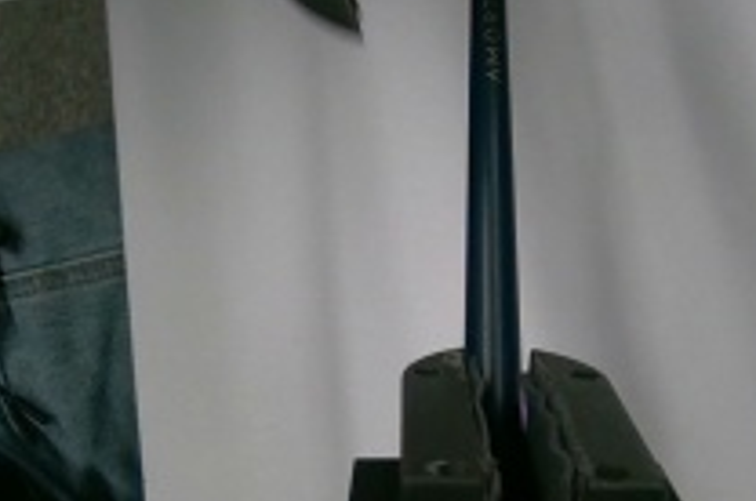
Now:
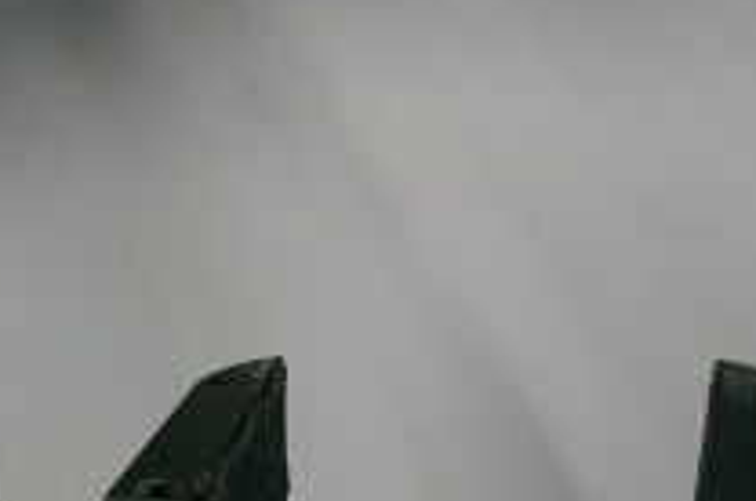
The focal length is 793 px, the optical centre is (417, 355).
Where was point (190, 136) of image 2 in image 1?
[427, 155]
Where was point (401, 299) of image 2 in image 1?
hidden
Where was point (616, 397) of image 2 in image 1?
out of view
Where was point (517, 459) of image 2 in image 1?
out of view
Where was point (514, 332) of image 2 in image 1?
out of view
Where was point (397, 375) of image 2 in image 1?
out of view
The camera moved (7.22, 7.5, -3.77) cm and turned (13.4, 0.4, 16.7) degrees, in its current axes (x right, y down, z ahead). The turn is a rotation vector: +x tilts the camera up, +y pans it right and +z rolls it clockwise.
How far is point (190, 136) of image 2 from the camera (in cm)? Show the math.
In image 1: (427, 155)
Lens distortion: small
Corrected for the turn = (427, 155) rotated by (-13.4, -0.4, -16.7) degrees = (392, 348)
Disparity in y = 348 − 136 = 212 px
Pixels from centre = 348 − 355 = -7 px
Depth = (focal length × move down − pixels from centre × move ahead) ÷ disparity = (793 × 7.5 − (-7) × (-3.77)) ÷ 212 = (5947.5 − 26.39) ÷ 212 = 5921.11 ÷ 212 = 27.9 cm
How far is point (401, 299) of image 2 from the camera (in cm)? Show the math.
In image 1: hidden, so can't triangulate
Depth ≈ 22.6 cm
